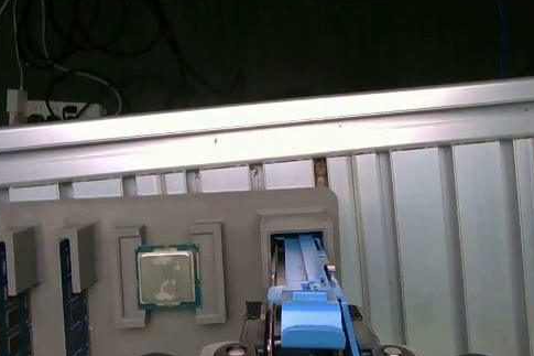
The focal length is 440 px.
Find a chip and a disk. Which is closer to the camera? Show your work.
Chip: pixel (167, 277), depth ≈ 25.3 cm
Disk: pixel (309, 324), depth ≈ 11.8 cm
Depths: 11.8 < 25.3
Closer to the camera: disk
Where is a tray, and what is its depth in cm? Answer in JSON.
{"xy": [228, 214], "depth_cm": 26.6}
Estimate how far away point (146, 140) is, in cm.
27.1
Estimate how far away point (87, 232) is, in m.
0.253
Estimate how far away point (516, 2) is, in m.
1.114
